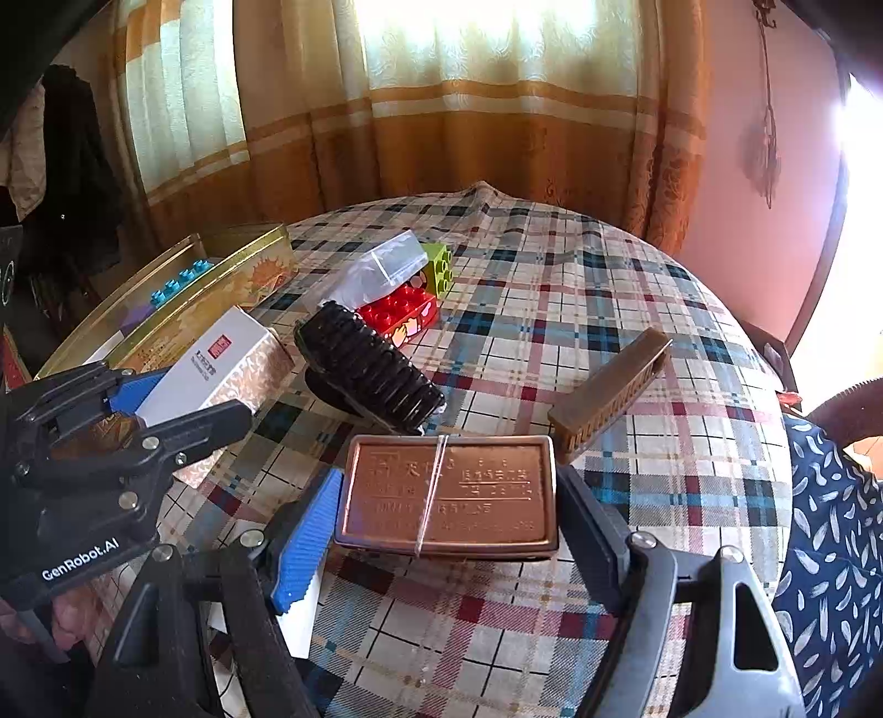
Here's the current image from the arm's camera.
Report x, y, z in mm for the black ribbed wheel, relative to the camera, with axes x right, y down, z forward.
[-31, -2, 137]
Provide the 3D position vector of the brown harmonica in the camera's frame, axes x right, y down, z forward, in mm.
[71, 5, 134]
